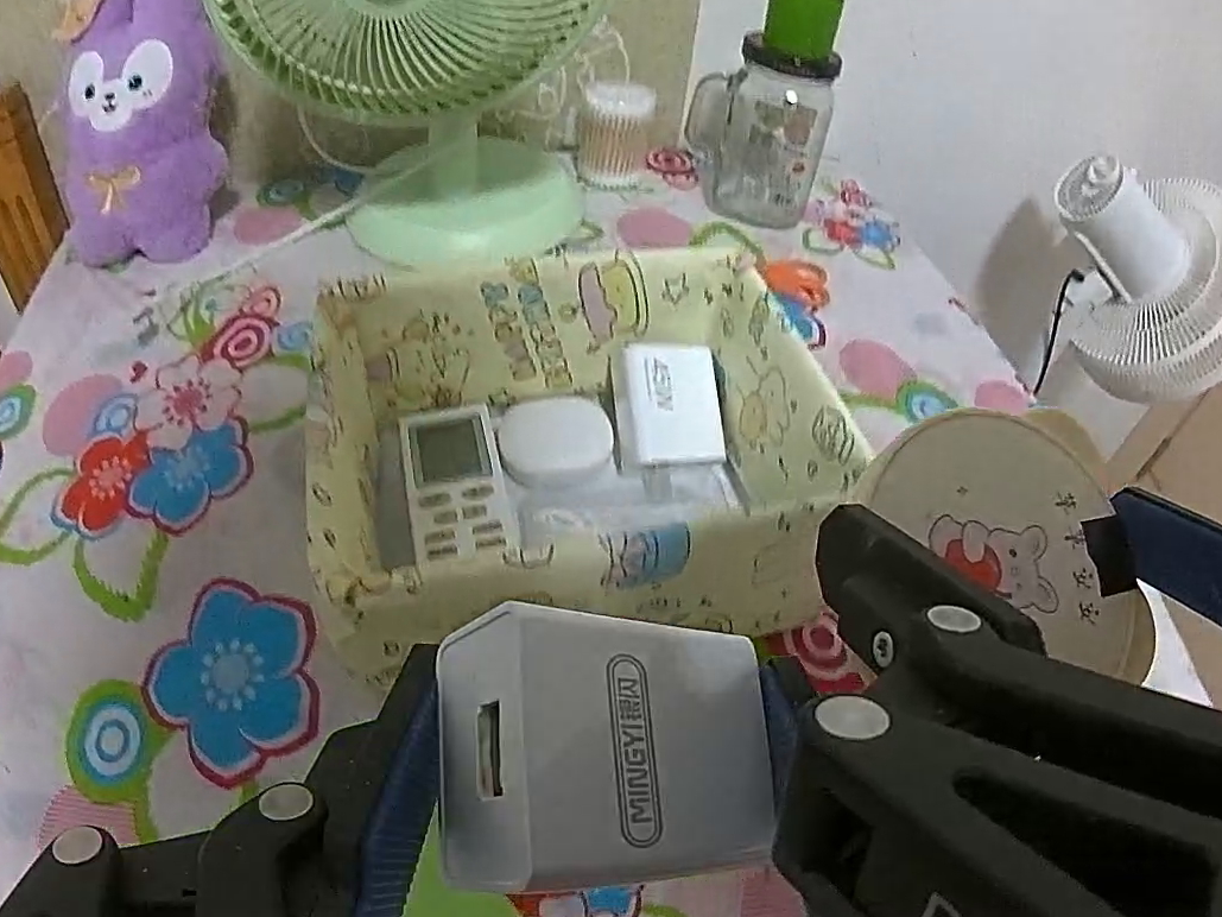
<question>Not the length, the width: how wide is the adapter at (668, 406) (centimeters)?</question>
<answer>Roughly 5.0 centimeters.</answer>
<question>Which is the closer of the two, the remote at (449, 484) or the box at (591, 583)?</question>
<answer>The box.</answer>
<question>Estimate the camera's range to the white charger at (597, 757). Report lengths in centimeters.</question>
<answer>Roughly 8.8 centimeters.</answer>
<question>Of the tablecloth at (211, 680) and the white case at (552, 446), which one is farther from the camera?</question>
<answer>The white case.</answer>
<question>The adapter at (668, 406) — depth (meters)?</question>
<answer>Roughly 0.335 meters.</answer>
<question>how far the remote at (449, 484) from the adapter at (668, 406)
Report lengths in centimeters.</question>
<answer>Roughly 10.6 centimeters.</answer>
